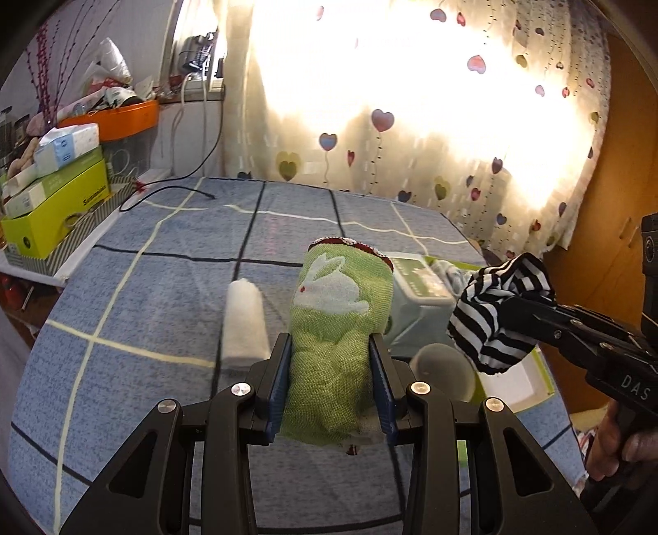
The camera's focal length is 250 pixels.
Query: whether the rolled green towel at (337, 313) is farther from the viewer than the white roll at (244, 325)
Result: No.
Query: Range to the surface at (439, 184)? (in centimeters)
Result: 70.2 centimeters, roughly.
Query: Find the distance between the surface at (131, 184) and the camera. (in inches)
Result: Roughly 16.8 inches.
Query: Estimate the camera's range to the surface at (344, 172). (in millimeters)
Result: 622 millimeters from the camera.
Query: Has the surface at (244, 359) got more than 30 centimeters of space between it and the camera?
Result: No.
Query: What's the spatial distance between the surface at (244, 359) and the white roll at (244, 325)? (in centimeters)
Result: My estimate is 3.6 centimeters.
